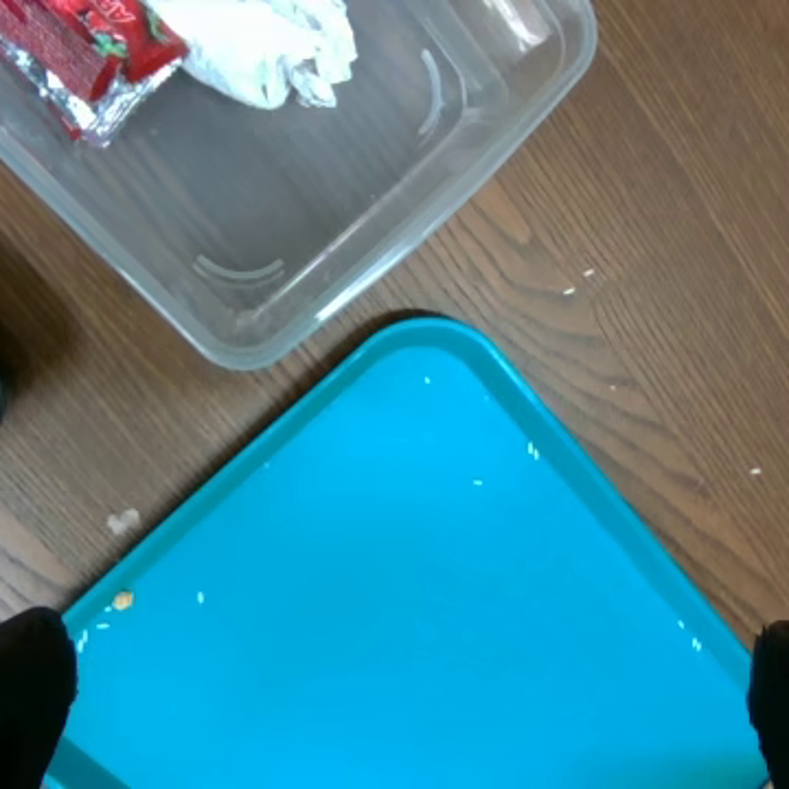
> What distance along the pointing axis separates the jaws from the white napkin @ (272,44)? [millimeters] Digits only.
239
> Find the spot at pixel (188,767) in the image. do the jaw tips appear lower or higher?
higher
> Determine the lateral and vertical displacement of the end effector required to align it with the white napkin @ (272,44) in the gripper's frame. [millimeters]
left by 56, then up by 74
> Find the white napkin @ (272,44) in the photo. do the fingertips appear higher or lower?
lower
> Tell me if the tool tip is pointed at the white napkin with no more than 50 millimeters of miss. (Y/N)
N
